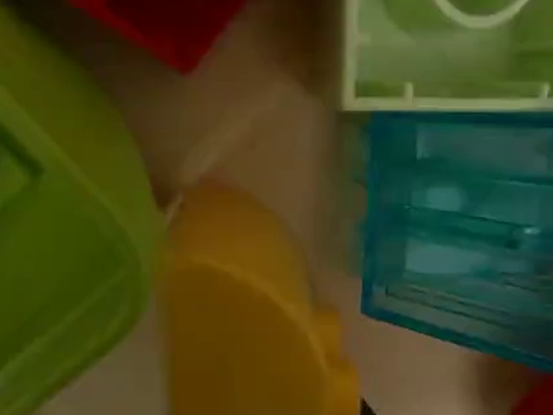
- Are the camera and the yellow block at (242, 395) less than 5cm apart?
A. No B. Yes
- A
- Camera-to-surface at (455, 66) range?
A. 1cm B. 7cm C. 2cm D. 4cm
- B
- What's the distance from my viewpoint to the surface at (442, 264)?
A. 7cm B. 5cm C. 3cm
- A
- How distant is the surface at (516, 144) from the yellow block at (242, 395)?
A. 9cm B. 5cm C. 16cm
- B
- Work out how far the surface at (316, 369) is from the surface at (501, 293).
A. 3cm B. 1cm
- A
